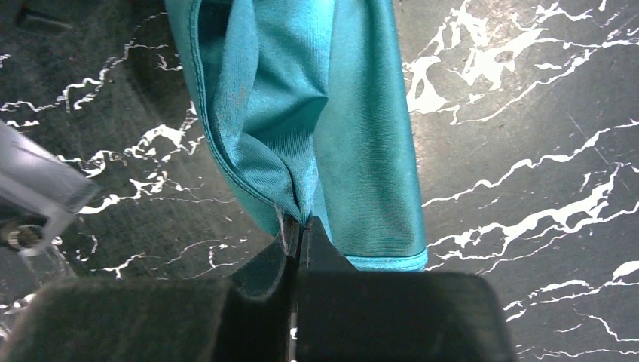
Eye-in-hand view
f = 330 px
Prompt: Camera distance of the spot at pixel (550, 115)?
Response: 6.6 inches.

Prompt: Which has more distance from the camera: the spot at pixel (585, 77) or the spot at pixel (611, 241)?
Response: The spot at pixel (611, 241).

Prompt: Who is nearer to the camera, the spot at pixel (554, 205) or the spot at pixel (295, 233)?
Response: The spot at pixel (295, 233).

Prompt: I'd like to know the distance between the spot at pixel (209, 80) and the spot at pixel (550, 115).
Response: 6.6 inches.

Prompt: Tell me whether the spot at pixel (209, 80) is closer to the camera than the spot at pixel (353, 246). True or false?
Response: True.

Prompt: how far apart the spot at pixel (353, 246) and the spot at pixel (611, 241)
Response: 6.1 inches.

